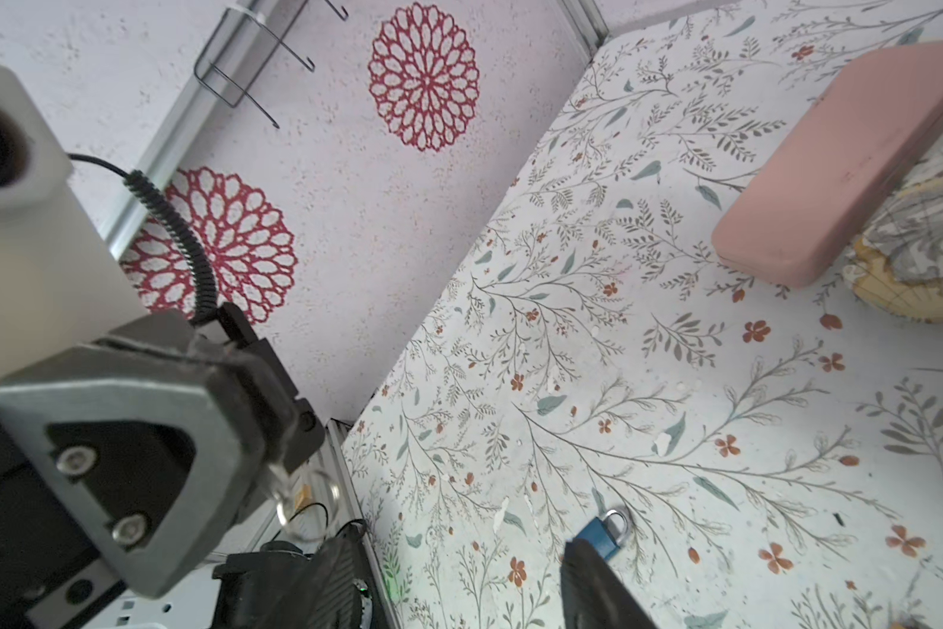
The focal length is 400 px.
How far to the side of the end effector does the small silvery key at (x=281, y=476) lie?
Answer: 3.8 cm to the left
